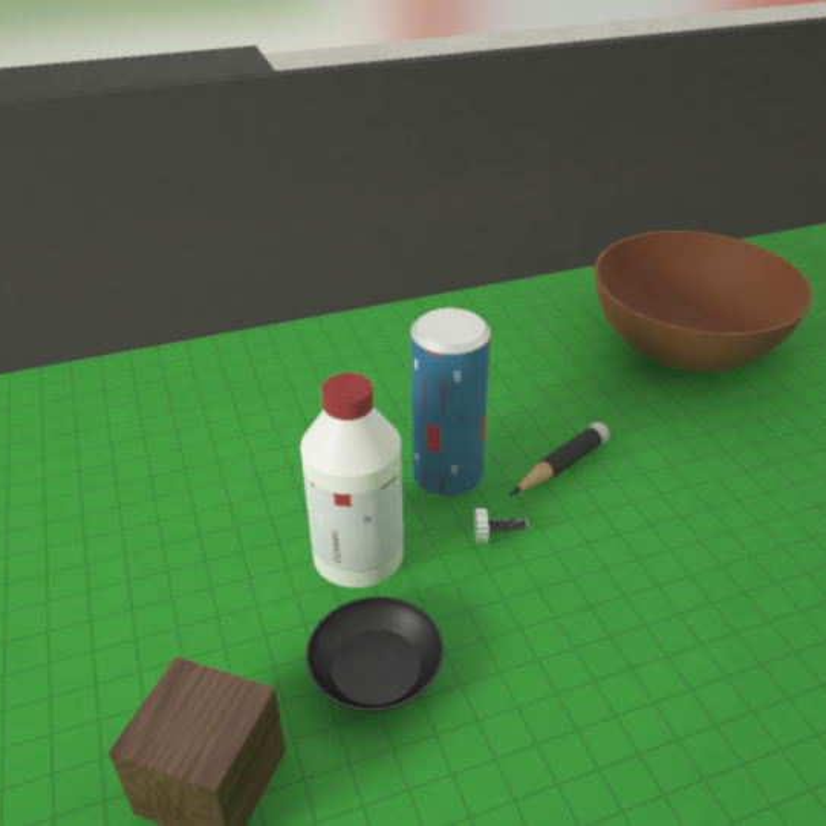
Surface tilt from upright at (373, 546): 0 degrees
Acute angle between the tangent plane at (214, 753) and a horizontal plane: 0 degrees
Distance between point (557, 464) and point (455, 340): 0.14 m
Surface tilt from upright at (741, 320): 51 degrees
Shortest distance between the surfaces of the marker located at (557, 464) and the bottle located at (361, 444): 0.09 m
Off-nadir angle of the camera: 52 degrees
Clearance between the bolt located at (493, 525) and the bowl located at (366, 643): 0.08 m
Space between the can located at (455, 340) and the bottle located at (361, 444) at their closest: 0.04 m
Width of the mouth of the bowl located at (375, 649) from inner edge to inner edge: 0.08 m
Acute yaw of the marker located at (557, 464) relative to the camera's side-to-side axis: 42 degrees
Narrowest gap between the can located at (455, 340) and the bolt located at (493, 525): 0.03 m
